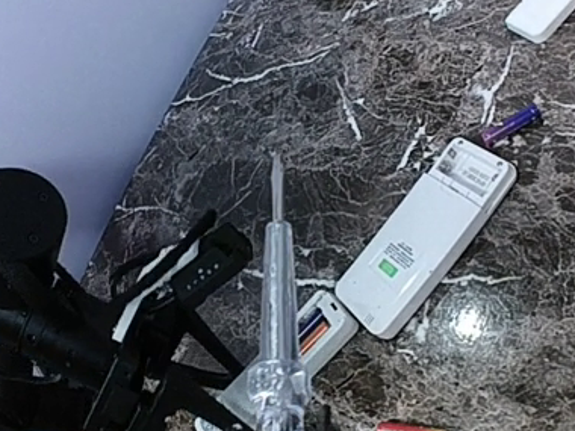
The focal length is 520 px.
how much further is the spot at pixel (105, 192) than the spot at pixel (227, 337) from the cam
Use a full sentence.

From the camera, the spot at pixel (105, 192) is more distant than the spot at pixel (227, 337) by 27.6 cm.

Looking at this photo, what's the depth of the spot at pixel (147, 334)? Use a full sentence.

The spot at pixel (147, 334) is at a depth of 29.9 cm.

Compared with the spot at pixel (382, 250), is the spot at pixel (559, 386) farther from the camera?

No

